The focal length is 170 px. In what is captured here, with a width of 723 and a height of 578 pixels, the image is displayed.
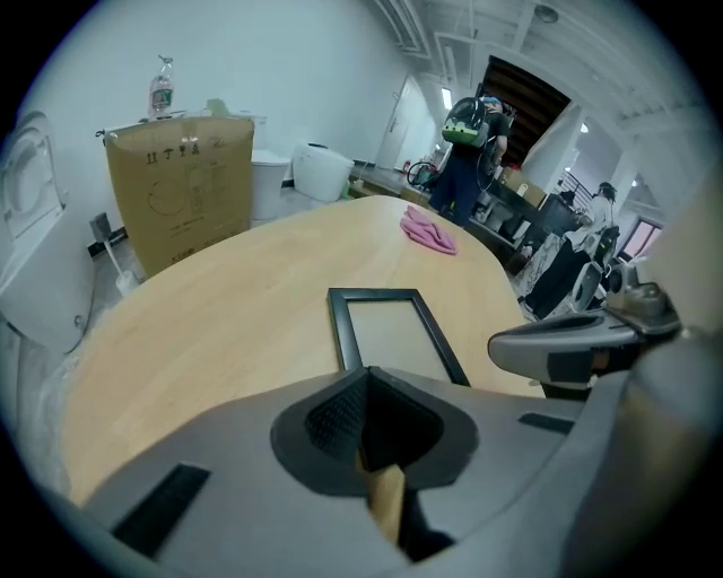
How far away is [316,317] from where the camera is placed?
0.485 feet

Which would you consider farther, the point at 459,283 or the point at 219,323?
the point at 459,283

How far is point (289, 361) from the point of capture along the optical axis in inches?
4.47

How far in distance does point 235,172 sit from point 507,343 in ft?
2.904

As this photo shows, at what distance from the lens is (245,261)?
0.164 meters

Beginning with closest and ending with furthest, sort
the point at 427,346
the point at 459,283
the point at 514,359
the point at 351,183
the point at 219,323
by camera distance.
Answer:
the point at 514,359 → the point at 219,323 → the point at 427,346 → the point at 459,283 → the point at 351,183

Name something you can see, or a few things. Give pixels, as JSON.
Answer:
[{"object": "table", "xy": [203, 327]}]

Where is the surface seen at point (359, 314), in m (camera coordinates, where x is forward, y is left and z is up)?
(0.157, 0.005, -0.027)

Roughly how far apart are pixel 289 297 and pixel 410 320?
0.396ft

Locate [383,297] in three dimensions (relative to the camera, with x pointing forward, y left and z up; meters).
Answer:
(0.176, -0.020, -0.012)

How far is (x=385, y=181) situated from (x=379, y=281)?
2.573 metres

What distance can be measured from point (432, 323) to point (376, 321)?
0.061 m

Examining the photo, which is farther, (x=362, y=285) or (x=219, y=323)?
(x=362, y=285)

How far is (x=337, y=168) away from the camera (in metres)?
1.350

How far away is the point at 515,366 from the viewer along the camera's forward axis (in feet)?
0.264

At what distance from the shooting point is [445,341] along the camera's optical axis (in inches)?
6.21

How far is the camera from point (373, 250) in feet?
0.857

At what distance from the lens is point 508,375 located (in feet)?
0.527
